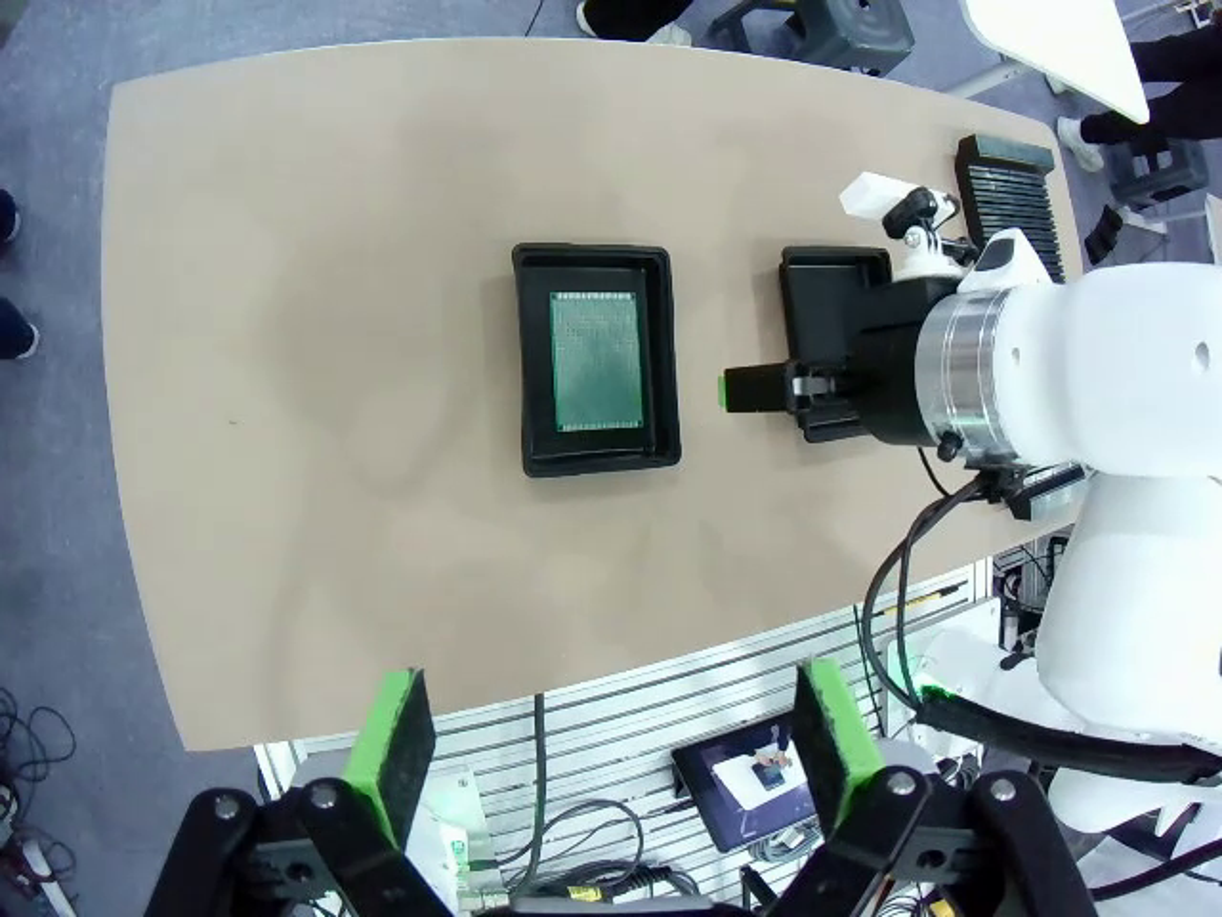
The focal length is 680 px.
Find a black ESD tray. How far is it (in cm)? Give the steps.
Position in the image: (548, 268)
Endpoints: (592, 244), (602, 471)
Size in the image = sqrt((602 - 592)^2 + (471 - 244)^2) = 227 px
Physical size: about 19.1 cm
Distance = focal length * physical size / size in the image = 680 * 19.1 / 227 = 57.2 cm
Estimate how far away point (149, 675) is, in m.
1.203
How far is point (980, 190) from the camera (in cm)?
71.0
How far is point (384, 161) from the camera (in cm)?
51.6
